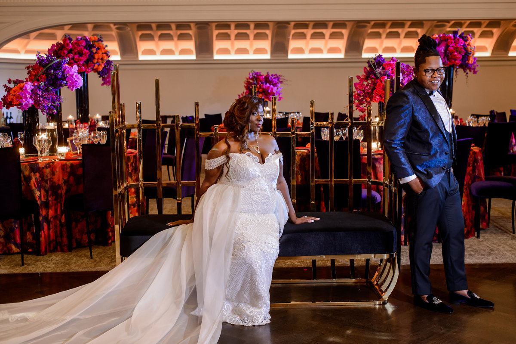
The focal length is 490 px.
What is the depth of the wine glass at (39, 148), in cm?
503.5
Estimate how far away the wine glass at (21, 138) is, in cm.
609.4
